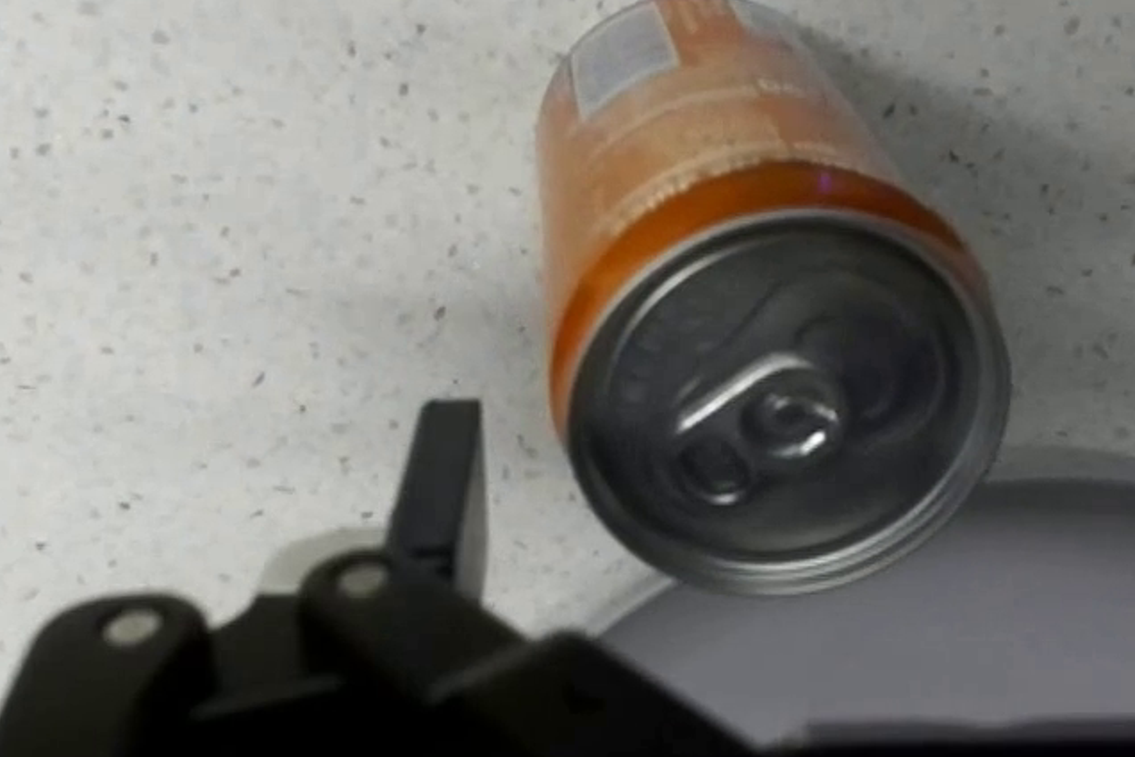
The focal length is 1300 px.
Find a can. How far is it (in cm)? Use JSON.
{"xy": [780, 350], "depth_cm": 15.4}
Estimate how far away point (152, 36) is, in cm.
23.6
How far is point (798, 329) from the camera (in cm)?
15.3
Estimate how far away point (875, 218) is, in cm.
14.7
